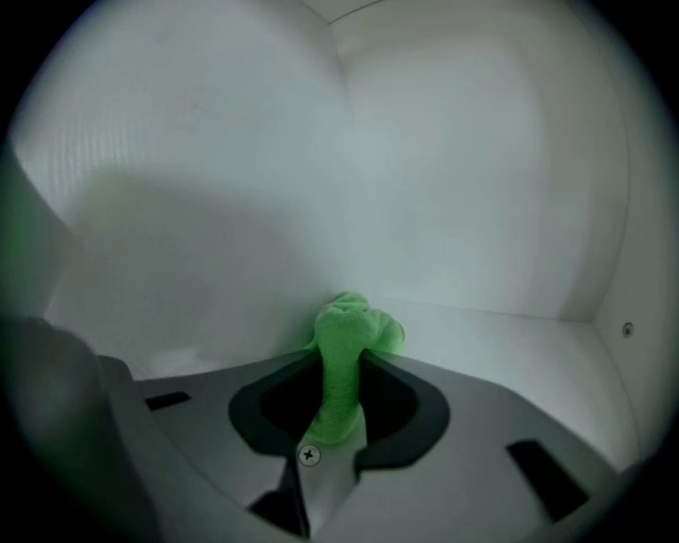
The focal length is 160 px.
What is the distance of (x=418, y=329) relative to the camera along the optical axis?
0.15m

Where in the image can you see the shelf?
[509, 345]

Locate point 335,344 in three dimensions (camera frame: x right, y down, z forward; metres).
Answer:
(-0.004, 0.046, 0.097)

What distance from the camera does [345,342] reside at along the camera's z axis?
97 millimetres

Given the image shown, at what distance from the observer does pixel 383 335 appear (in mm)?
112

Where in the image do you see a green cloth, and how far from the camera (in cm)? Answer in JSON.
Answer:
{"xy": [358, 321], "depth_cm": 10.1}

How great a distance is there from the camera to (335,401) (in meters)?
0.09

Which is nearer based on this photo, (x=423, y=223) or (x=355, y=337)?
(x=355, y=337)

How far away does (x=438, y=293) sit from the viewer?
176mm

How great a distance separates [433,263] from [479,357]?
10.6 cm

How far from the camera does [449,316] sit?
157 millimetres

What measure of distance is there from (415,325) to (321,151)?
186mm

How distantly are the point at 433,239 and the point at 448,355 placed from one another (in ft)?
0.38

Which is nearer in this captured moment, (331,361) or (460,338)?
(331,361)

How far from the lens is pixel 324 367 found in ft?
0.31

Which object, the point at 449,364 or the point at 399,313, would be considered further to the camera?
the point at 399,313

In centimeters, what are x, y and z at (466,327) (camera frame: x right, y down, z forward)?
(12.8, 5.8, 13.7)

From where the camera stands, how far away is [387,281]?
20.3 centimetres

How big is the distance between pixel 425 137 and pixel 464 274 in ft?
0.48
